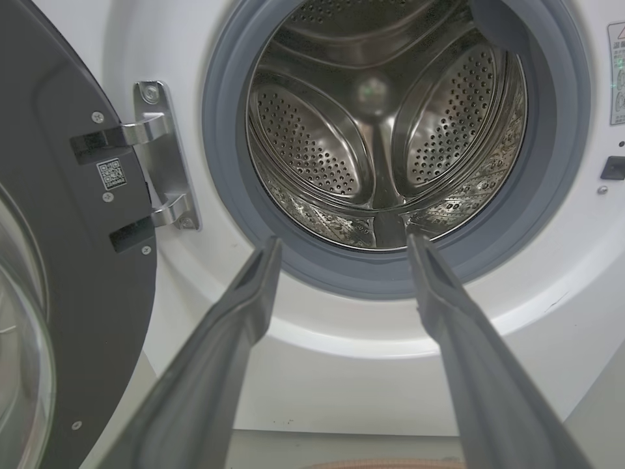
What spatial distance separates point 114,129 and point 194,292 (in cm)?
18.7

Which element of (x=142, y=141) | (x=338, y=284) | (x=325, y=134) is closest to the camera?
(x=142, y=141)

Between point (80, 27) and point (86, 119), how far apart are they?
0.08 metres

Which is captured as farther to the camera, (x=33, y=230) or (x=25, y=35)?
(x=33, y=230)

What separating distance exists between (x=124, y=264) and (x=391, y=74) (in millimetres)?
530

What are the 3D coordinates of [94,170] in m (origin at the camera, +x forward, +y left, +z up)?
(0.246, 0.155, 0.046)

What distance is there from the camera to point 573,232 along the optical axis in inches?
11.66

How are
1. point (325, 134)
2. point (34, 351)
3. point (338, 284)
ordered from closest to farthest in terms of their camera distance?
point (34, 351) < point (338, 284) < point (325, 134)

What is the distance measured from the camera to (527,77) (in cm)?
28.4

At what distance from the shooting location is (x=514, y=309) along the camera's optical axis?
35.3cm

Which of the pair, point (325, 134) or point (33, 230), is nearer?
point (33, 230)

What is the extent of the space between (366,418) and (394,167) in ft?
1.55

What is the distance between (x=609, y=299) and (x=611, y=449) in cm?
36.6

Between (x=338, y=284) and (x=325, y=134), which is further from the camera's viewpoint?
(x=325, y=134)

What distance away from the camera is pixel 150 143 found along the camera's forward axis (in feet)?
0.99

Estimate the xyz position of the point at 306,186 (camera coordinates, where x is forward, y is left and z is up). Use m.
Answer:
(0.725, 0.011, 0.106)

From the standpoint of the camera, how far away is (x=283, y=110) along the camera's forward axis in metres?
0.65

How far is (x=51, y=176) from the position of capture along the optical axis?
0.741 feet

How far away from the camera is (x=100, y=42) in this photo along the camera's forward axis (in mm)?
249

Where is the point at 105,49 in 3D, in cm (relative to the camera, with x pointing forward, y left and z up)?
(25.5, 15.6, 14.1)

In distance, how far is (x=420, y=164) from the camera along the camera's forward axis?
2.190 feet

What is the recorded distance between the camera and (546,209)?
28.6 centimetres

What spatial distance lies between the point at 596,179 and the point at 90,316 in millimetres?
450
